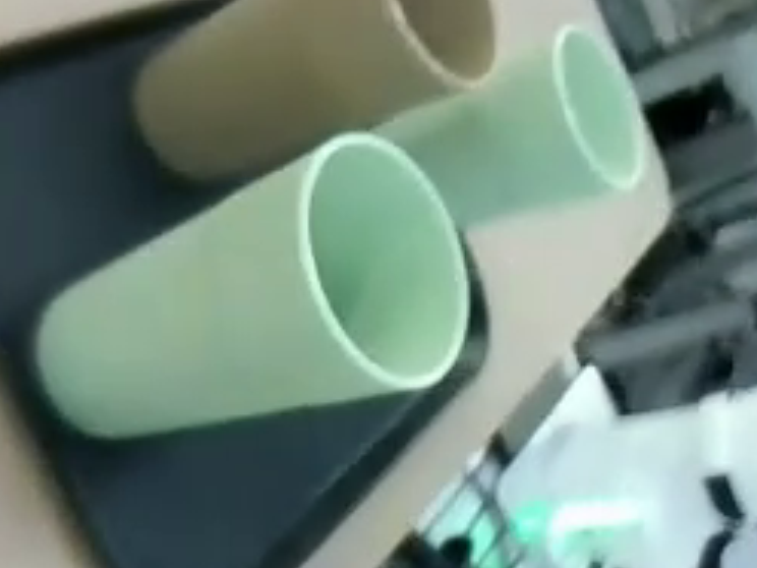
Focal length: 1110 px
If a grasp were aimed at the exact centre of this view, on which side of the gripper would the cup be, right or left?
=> left
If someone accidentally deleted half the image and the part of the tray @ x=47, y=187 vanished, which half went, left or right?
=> left
